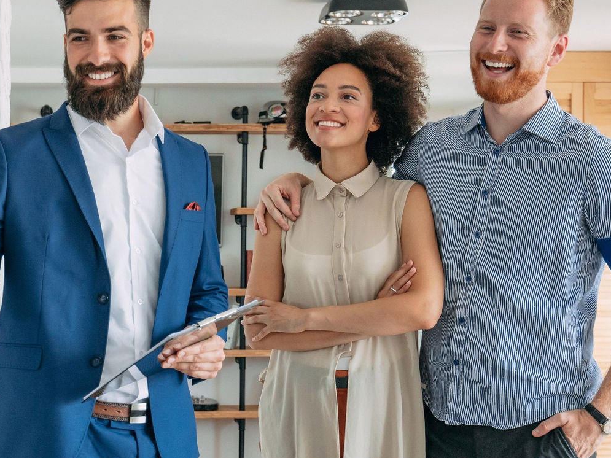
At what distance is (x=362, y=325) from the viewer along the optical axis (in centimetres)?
182

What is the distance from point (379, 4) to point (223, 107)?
9.54 feet

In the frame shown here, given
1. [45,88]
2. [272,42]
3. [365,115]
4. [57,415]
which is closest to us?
[57,415]

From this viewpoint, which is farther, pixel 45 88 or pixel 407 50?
pixel 45 88

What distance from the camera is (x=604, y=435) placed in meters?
1.83

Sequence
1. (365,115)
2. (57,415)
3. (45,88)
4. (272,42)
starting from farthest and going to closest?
(45,88)
(272,42)
(365,115)
(57,415)

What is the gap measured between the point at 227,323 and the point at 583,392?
71 cm

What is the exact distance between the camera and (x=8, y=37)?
3006mm

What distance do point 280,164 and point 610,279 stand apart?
264 centimetres

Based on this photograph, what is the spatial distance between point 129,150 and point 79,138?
101 mm

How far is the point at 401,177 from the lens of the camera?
2.11 metres

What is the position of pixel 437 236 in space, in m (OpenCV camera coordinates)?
(0.27, 0.01, 1.97)

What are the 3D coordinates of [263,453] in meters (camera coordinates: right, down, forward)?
(-0.09, 0.46, 1.92)

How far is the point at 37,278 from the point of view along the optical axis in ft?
5.61

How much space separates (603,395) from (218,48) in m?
4.64

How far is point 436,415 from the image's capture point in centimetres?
191

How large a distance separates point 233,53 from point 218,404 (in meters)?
2.76

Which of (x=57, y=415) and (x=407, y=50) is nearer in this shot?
(x=57, y=415)

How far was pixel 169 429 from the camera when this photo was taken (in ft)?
5.83

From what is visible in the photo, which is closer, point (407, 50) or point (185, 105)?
point (407, 50)

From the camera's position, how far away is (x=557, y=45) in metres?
1.92

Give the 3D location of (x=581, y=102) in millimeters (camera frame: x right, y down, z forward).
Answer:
(1771, -815, 6127)

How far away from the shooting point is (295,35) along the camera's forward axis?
563cm
